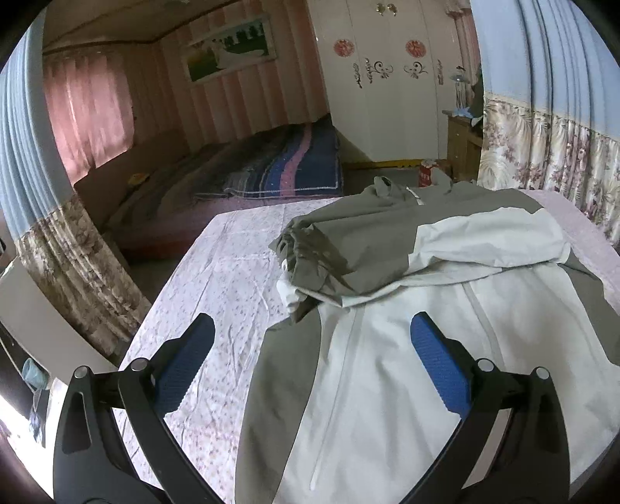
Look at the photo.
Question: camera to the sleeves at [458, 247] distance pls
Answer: 27.8 centimeters.

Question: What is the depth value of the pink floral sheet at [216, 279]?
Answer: 38.7 centimeters.

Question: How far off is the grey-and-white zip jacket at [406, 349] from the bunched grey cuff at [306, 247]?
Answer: 17.3 centimeters.

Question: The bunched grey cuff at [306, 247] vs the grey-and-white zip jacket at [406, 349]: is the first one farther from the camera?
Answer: Yes.

